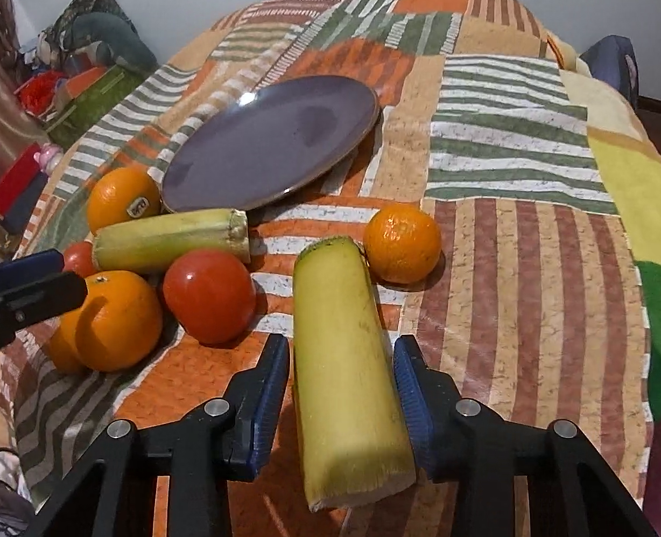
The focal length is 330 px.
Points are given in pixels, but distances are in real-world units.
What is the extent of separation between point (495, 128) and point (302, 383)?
8.16 inches

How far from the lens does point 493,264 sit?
149 mm

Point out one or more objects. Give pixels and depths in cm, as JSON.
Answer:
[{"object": "woven patchwork bedspread", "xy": [510, 231], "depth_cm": 15.7}]

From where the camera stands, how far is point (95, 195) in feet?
0.668

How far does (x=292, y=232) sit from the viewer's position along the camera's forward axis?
0.190m

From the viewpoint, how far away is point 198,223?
172 mm

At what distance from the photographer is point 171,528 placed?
0.134ft

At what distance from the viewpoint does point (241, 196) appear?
0.747 ft

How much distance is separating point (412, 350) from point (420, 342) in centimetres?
3.7

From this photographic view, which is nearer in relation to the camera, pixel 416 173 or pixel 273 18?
pixel 416 173

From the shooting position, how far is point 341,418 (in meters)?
0.091

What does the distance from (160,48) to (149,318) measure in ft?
5.614

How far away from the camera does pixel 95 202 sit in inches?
7.92

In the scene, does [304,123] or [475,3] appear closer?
[304,123]

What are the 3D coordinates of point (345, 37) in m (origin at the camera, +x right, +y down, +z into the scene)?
(0.019, -0.319, 0.382)

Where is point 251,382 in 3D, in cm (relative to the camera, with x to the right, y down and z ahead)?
(-2.3, 3.2, 8.9)

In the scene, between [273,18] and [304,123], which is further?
[273,18]

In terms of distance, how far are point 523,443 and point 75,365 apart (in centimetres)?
22.3
